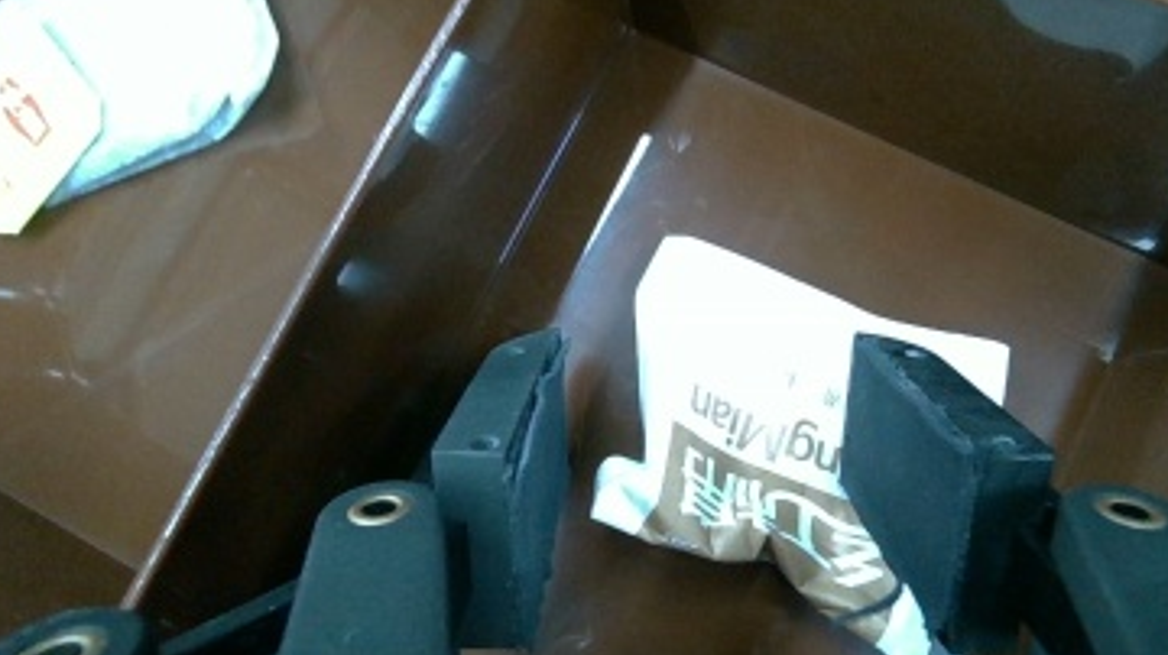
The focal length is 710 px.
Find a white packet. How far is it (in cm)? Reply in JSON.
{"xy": [734, 497], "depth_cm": 10.6}
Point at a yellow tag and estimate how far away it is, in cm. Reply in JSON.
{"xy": [27, 98], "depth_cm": 12.2}
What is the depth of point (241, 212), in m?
0.125
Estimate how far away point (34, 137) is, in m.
0.121
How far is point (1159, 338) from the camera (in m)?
0.112
